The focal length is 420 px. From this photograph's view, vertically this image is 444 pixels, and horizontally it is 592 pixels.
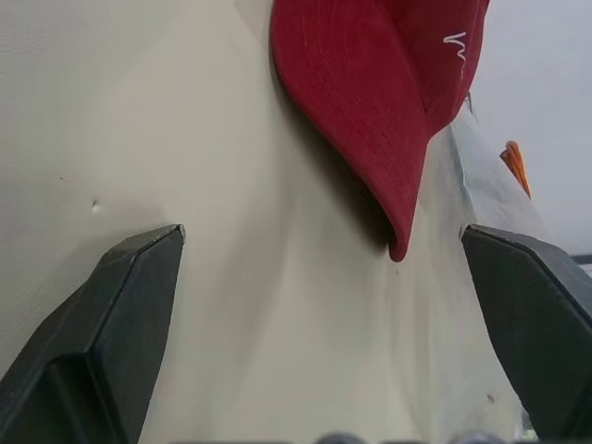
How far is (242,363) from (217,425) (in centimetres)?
1.8

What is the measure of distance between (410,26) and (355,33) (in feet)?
0.15

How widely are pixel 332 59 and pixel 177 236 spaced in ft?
0.39

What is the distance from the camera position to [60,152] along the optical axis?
0.281 ft

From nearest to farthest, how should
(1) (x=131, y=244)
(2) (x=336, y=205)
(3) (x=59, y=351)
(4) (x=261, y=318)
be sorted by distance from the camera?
(3) (x=59, y=351), (1) (x=131, y=244), (4) (x=261, y=318), (2) (x=336, y=205)

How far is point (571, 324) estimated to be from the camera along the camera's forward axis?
0.215ft

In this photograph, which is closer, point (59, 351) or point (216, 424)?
point (59, 351)

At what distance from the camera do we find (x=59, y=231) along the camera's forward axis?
0.276ft

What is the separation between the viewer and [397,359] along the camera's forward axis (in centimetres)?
22.6

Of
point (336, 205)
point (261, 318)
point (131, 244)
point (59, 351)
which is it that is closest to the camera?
point (59, 351)

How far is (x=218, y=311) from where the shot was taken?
0.12 m

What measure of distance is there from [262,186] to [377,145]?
65mm

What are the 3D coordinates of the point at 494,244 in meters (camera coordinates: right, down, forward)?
(0.042, 0.005, 0.089)

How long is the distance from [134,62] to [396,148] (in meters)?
0.13

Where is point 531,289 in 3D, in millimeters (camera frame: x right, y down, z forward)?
(42, 12, 75)

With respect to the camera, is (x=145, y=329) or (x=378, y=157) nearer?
(x=145, y=329)

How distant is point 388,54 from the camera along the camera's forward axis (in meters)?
0.21

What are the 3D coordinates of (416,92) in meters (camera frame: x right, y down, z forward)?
(0.066, -0.071, 0.231)

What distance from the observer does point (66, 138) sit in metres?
0.09

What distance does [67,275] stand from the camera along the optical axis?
0.279ft

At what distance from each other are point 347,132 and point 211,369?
0.348 feet

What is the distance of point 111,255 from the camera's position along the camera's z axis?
3.00 inches

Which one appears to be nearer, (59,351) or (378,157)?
(59,351)
